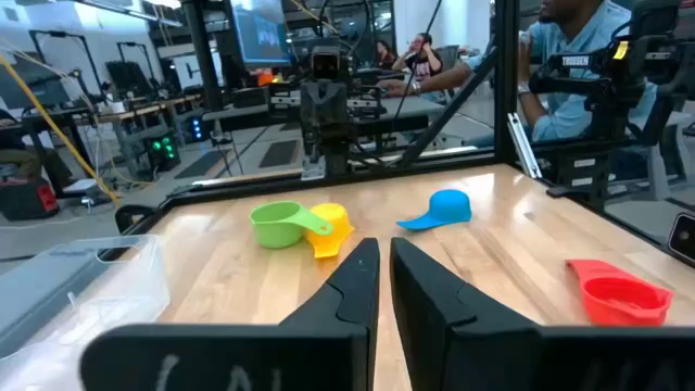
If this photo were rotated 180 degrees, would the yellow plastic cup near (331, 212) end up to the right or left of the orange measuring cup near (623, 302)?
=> Right
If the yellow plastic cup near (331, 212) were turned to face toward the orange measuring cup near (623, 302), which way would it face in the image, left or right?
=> Right
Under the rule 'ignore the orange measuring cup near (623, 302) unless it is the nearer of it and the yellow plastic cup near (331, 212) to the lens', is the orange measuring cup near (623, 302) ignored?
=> No
